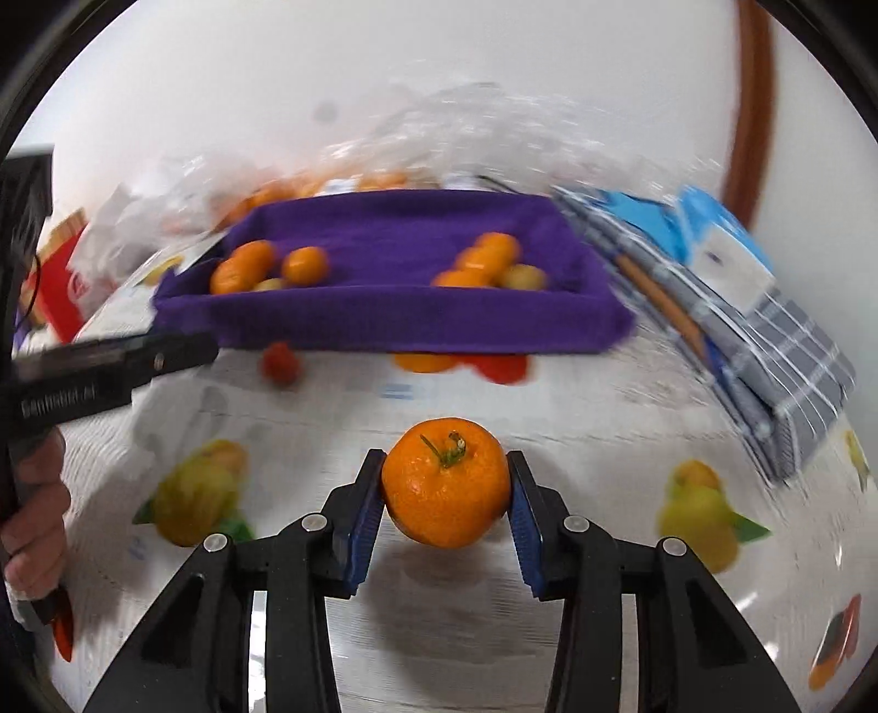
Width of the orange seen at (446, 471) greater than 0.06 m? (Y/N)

N

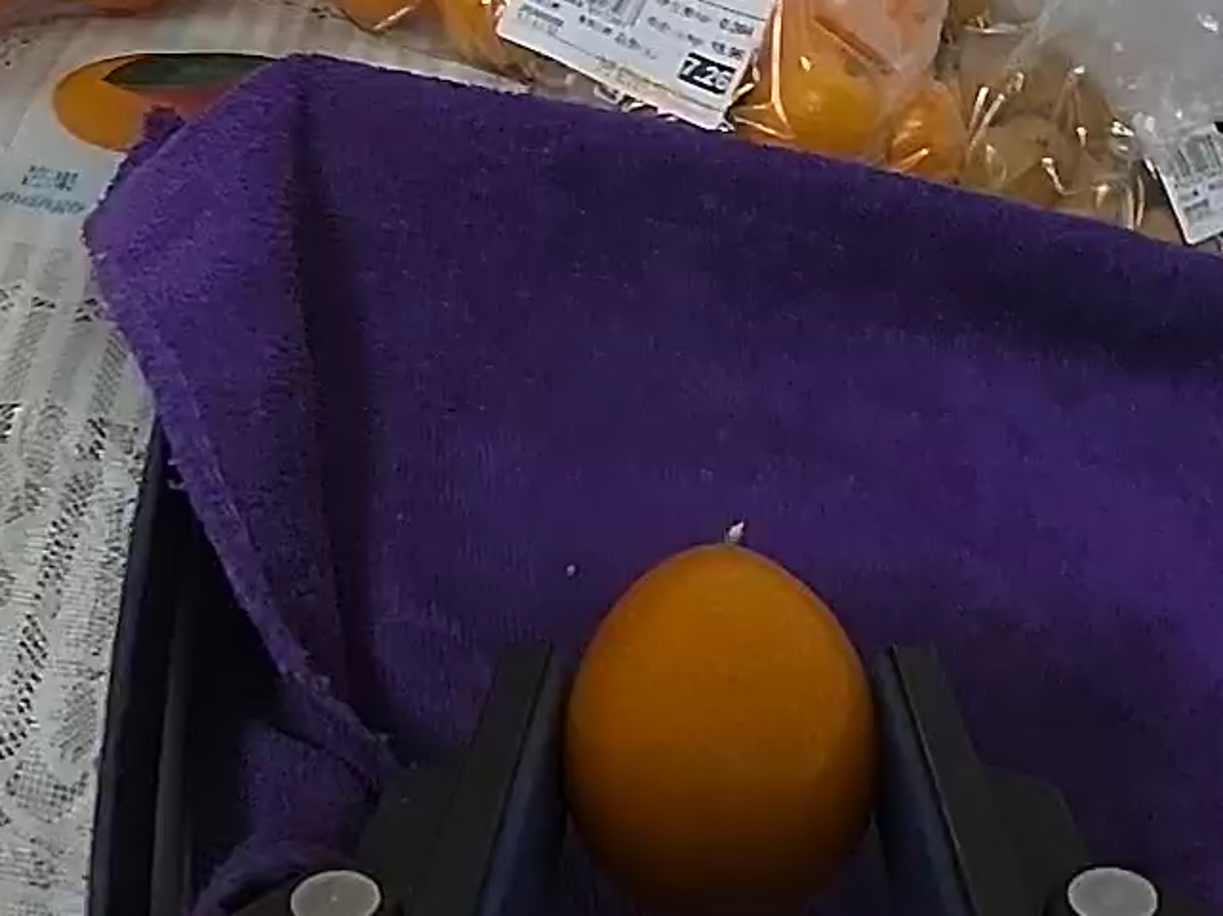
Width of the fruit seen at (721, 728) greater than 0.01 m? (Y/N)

Y

